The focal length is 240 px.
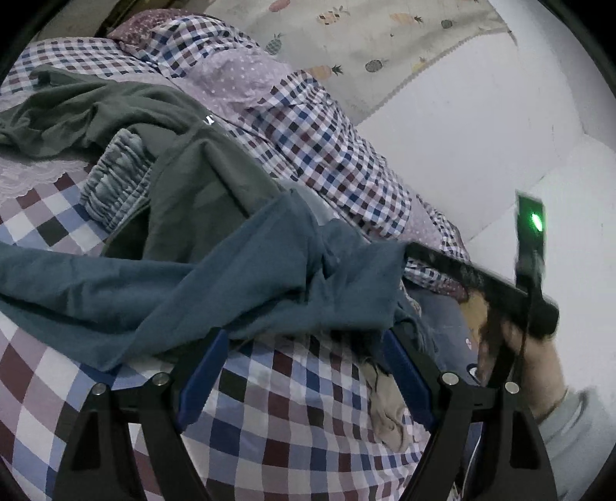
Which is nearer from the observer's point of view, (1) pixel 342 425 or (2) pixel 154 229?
(2) pixel 154 229

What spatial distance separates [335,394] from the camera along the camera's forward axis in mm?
261

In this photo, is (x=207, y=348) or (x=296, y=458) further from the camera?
(x=296, y=458)

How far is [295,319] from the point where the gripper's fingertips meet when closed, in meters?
0.085

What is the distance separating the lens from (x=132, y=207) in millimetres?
139

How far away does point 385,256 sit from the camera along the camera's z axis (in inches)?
9.57

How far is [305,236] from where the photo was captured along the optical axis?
0.231 meters

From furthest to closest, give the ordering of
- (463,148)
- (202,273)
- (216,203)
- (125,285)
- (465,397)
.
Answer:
(463,148), (216,203), (202,273), (125,285), (465,397)

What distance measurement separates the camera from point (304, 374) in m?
0.242

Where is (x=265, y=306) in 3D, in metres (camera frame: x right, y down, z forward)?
(-0.033, 0.034, 0.202)

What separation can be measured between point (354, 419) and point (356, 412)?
0.014m

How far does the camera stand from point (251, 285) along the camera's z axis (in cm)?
18.0

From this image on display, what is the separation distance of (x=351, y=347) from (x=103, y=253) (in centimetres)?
34.1

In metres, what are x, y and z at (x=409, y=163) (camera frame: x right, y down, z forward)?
(0.562, -0.547, 1.082)

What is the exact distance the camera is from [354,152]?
0.681 meters

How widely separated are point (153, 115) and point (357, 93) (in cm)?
109.0

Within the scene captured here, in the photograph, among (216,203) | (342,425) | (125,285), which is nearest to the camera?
(125,285)

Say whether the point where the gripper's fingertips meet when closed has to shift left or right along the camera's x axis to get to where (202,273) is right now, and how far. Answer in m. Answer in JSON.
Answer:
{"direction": "left", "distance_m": 0.070}

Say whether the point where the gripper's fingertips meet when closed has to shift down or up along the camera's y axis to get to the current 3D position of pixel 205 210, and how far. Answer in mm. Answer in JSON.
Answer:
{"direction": "up", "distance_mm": 80}

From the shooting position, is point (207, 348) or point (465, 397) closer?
point (465, 397)

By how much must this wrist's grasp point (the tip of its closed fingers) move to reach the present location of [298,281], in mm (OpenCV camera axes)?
(-5, -22, 86)

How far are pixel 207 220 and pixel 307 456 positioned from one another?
0.224 metres

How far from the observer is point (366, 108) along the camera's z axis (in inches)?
36.45

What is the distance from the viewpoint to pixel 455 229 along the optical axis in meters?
1.149

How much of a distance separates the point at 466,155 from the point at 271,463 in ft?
4.954

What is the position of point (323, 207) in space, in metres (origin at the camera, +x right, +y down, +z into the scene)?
(0.035, -0.104, 0.400)

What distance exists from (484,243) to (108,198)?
1739 millimetres
